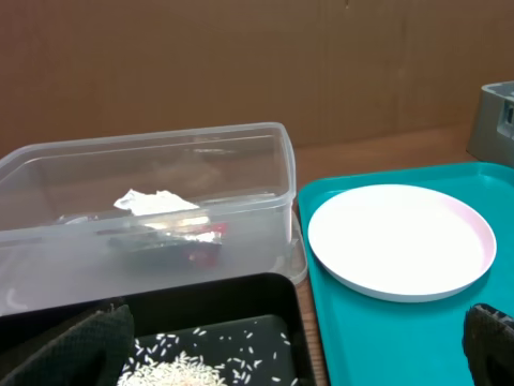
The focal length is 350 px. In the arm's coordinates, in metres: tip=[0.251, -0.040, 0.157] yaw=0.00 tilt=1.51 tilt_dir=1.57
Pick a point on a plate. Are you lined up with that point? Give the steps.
Plate: pixel (402, 241)
Where the gripper would land if it went straight down: below the picture
Error right in the picture ≈ 0.100 m
Error up in the picture ≈ 0.232 m
Picture right, in the arm's axes = (cos(yaw), sin(yaw)) = (cos(0.00), sin(0.00)) = (1.000, 0.000)
Picture up, in the arm's axes = (-sin(yaw), cos(yaw)) = (0.000, 1.000)
Move = error right * picture right + error up * picture up = 0.100 * (1.000, 0.000) + 0.232 * (0.000, 1.000) = (0.100, 0.232) m
New position = tip + move = (0.251, -0.040) + (0.100, 0.232) = (0.351, 0.192) m
Length of the move = sqrt(0.100^2 + 0.232^2) = 0.253 m
Lined up (within 0.02 m)? 0.253 >= 0.02, so no
